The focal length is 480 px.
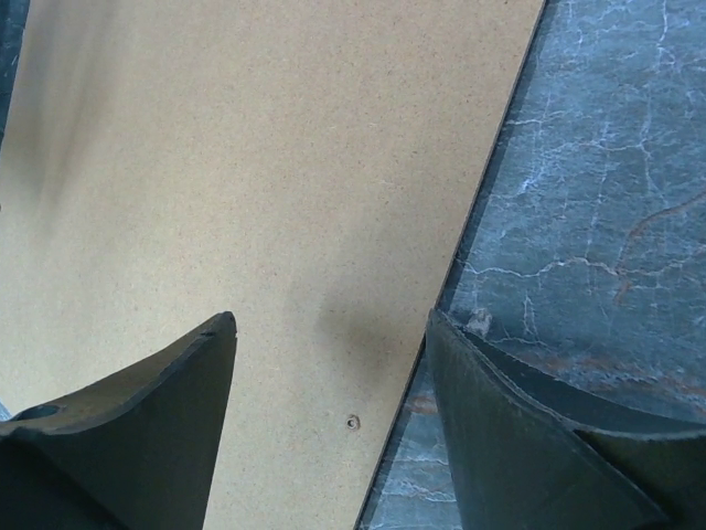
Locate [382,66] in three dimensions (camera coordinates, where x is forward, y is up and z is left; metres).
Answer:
(0.167, 0.069, -0.010)

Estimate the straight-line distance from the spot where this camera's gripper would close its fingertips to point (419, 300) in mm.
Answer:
31

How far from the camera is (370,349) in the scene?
16.5 cm

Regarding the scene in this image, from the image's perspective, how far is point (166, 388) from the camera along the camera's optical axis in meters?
0.087

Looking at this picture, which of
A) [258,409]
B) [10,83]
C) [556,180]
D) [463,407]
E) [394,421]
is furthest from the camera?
[10,83]

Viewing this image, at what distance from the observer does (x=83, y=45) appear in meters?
0.260

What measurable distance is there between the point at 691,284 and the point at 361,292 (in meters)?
0.094

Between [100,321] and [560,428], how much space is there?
0.240m

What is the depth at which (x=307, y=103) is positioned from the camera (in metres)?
0.182

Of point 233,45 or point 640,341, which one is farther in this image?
point 233,45

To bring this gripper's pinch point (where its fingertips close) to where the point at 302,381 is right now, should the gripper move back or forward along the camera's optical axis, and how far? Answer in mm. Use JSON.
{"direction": "forward", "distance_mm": 29}

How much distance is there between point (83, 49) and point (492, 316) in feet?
0.863

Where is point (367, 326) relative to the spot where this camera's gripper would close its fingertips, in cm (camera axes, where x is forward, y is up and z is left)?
(1.7, -0.4, -1.2)

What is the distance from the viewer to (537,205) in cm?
14.0

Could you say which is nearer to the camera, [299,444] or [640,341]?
[640,341]

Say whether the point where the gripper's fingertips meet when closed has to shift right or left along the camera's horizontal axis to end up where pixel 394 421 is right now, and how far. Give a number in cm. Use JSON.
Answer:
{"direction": "right", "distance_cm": 2.1}

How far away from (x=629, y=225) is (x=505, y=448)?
0.256 feet

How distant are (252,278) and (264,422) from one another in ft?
0.188

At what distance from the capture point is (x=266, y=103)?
0.192 m

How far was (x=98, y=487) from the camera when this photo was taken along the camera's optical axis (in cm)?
6.2

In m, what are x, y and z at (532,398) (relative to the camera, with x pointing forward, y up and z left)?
(0.082, -0.023, -0.030)

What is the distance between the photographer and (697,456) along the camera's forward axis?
4.4cm

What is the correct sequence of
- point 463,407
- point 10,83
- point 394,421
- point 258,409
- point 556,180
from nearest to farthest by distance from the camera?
point 463,407
point 556,180
point 394,421
point 258,409
point 10,83

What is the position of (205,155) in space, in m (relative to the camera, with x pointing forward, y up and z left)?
(0.209, 0.049, 0.065)

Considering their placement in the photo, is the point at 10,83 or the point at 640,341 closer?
the point at 640,341

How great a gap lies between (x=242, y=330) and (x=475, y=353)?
115 mm

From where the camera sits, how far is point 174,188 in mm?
218
